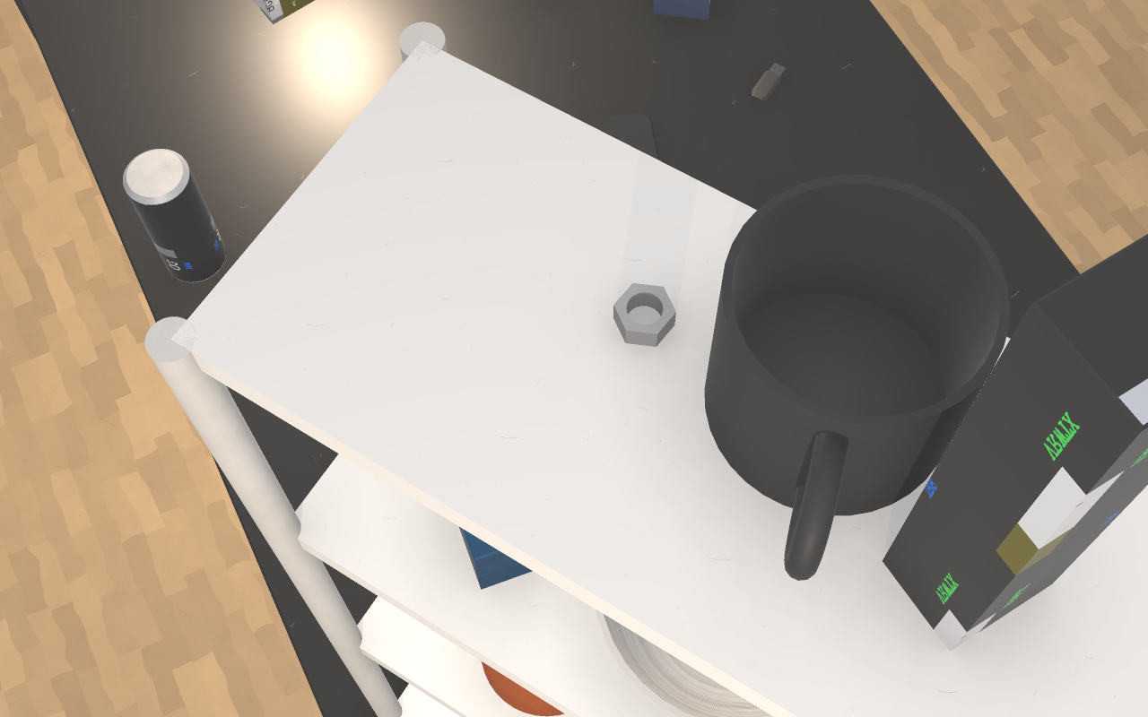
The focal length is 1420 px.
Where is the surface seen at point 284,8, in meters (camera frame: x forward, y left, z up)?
(1.357, 0.277, 0.335)

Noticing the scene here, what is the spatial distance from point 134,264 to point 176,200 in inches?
5.73

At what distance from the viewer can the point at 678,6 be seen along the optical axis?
1348mm

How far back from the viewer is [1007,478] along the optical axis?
0.36 m

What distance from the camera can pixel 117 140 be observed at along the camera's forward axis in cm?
130.7

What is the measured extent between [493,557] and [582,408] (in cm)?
16.8

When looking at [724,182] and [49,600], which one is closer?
[724,182]

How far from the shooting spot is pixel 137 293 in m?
1.97

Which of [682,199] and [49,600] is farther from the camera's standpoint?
[49,600]

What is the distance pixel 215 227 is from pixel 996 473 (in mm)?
958

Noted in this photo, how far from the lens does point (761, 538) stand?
0.47 metres

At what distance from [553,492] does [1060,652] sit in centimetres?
17.2

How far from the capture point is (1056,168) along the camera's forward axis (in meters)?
2.04

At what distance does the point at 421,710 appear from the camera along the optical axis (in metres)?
1.06

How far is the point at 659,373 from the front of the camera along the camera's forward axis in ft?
1.64

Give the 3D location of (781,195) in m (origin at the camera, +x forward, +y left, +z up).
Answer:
(0.443, -0.065, 0.051)

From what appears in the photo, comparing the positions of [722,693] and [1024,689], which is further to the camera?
[722,693]
